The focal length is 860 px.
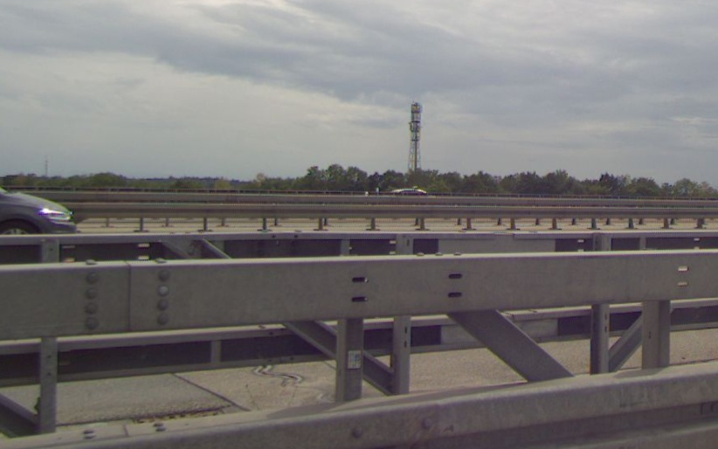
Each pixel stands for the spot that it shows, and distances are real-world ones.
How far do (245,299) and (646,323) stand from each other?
18.7 ft

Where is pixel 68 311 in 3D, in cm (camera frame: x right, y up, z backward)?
(-287, -82, -969)

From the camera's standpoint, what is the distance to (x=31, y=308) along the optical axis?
9708 mm

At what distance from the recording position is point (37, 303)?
32.9ft

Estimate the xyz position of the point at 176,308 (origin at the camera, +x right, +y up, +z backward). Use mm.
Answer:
(-1833, -832, -9761)

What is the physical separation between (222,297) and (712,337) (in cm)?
554

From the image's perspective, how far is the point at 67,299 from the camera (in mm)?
10234

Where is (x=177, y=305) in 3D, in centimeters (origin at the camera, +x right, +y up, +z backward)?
(-185, -81, -988)

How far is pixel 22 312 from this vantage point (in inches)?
370

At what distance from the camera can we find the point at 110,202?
19945mm

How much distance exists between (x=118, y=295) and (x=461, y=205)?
13.2 meters

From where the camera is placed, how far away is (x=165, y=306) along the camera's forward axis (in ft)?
32.6

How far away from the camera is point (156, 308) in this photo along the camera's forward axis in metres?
9.67

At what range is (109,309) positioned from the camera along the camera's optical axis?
9678 millimetres

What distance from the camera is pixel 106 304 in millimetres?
10049
